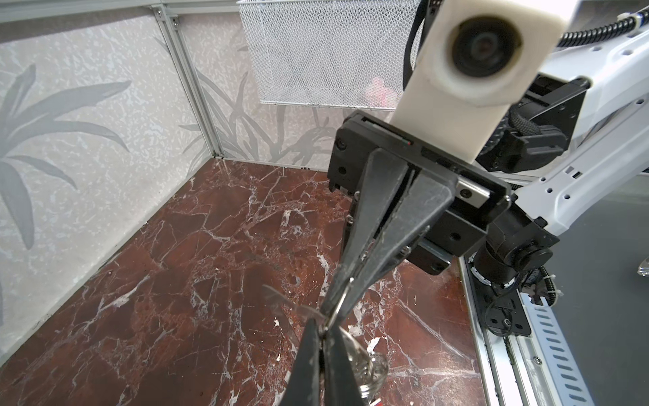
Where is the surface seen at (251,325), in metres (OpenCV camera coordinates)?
(-0.120, 0.191, 0.378)

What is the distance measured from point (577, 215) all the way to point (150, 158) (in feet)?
2.768

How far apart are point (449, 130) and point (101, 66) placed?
664 mm

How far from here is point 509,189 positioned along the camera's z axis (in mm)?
124

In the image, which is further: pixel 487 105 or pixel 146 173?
pixel 146 173

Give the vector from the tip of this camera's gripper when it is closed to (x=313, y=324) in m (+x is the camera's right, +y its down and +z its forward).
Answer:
(-0.003, -0.007, -0.007)

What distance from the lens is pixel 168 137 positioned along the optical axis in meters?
0.634

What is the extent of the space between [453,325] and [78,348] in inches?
23.71

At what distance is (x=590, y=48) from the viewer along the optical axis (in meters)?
0.197

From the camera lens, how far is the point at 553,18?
6.2 centimetres

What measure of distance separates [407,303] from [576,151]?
0.304 m

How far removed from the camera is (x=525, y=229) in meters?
0.314

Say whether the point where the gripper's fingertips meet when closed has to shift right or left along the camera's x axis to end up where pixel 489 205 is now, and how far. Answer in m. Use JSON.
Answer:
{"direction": "right", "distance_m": 0.094}

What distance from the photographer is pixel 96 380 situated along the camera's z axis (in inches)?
13.11

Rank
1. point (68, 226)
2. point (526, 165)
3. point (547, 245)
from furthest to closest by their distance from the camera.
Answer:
point (68, 226) → point (547, 245) → point (526, 165)

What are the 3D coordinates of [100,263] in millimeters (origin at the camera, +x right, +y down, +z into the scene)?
(-465, 119, 472)

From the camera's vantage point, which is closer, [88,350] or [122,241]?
[88,350]

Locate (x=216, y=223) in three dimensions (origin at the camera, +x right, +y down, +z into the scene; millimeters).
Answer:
(-255, 47, 540)

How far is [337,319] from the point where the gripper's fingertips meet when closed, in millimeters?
10

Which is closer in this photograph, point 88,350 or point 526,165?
point 526,165

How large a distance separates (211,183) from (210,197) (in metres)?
0.057

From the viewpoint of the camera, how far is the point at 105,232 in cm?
50.5

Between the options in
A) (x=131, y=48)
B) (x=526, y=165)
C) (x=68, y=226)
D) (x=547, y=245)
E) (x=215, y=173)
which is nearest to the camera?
(x=526, y=165)

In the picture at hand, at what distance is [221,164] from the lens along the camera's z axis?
71.4 cm

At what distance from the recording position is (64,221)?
0.435 meters

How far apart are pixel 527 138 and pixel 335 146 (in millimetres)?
160

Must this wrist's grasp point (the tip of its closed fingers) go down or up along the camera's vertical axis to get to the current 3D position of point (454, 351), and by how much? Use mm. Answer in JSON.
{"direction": "down", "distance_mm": 160}
